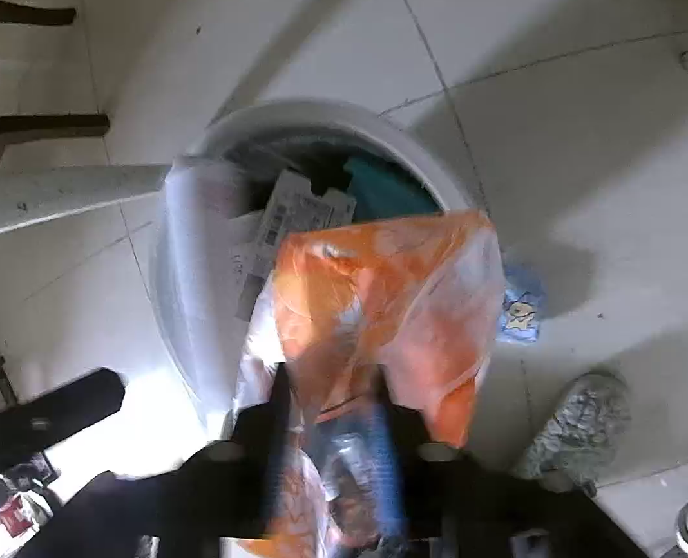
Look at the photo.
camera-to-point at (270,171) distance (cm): 29
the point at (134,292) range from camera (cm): 71
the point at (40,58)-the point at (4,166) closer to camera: point at (40,58)
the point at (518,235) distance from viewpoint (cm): 44
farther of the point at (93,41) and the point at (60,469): point at (60,469)
